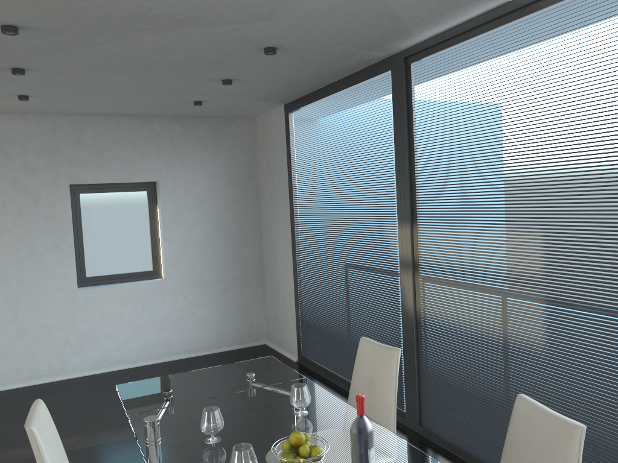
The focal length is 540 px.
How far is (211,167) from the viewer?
6114 millimetres

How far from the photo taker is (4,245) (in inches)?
206

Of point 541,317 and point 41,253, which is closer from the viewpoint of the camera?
point 541,317

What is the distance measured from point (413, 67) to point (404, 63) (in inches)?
3.6

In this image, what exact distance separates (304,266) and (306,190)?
770mm

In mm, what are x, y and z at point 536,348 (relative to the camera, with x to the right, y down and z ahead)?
(1210, 624, 2843)

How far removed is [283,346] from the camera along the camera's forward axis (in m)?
6.01

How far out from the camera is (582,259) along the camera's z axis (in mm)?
2579

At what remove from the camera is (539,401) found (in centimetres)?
285

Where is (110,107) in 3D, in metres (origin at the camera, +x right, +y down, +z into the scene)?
(-1.92, -1.20, 5.16)

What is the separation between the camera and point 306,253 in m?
5.27

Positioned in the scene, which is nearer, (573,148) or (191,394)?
(573,148)

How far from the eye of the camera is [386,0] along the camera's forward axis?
2727 mm

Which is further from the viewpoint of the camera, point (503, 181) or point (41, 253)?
point (41, 253)

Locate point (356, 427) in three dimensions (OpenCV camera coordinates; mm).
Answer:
(155, 634, 1733)

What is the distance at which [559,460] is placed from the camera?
1695 millimetres

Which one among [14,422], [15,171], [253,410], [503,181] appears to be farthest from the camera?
[15,171]

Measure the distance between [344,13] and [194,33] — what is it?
2.88ft

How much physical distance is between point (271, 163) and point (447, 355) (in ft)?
10.4

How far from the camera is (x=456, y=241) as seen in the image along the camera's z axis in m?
3.32

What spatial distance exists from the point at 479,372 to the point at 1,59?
3.56 metres

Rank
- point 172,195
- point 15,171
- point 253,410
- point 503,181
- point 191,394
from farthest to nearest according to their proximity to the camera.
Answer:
point 172,195
point 15,171
point 503,181
point 191,394
point 253,410

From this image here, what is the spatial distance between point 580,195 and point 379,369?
4.19ft
